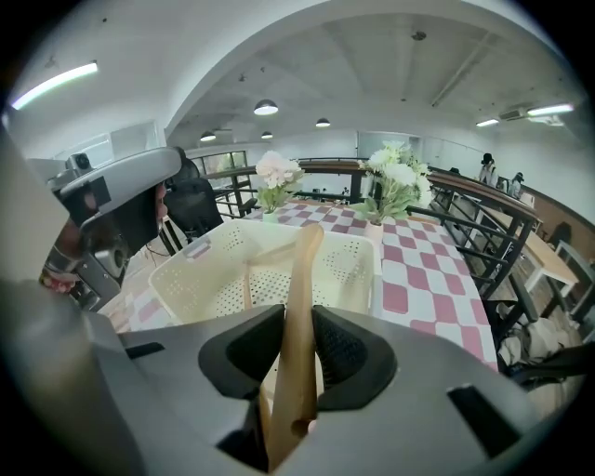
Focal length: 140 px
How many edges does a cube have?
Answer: Twelve
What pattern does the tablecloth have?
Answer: Pink and white checks
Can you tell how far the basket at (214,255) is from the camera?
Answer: ~31.6 centimeters
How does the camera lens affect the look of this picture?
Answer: It gives a wide fisheye view, with curved lines and dark corners.
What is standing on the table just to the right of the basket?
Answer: It is a vase of white artificial-looking flowers with green leaves.
